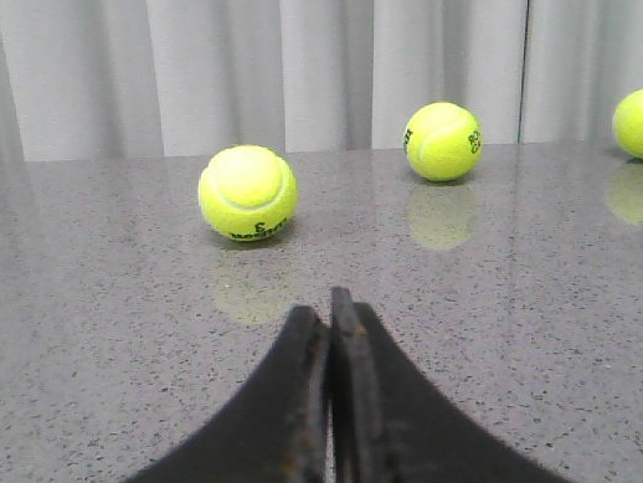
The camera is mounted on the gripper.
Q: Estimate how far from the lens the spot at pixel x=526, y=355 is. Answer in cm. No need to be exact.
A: 29 centimeters.
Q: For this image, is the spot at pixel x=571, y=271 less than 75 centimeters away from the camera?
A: yes
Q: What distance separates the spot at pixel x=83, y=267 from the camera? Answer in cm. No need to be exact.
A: I'd estimate 43 centimeters.
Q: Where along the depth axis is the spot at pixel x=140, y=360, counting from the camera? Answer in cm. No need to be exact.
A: Somewhere near 31 centimeters.
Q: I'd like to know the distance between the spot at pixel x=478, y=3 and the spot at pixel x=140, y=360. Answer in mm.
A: About 494 millimeters apart.
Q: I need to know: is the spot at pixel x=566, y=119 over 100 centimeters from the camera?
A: no
